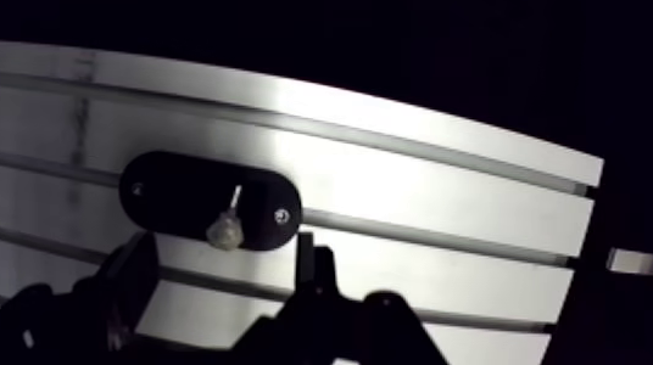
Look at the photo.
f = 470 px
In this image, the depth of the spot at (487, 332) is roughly 28.7 centimeters.
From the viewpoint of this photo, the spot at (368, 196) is 26.6 centimeters away.
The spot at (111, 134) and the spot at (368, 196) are 15.2 centimeters apart.
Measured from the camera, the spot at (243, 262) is 26.5 centimeters away.
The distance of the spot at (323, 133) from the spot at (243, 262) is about 8.7 centimeters.
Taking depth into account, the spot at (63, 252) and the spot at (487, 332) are 28.1 centimeters apart.
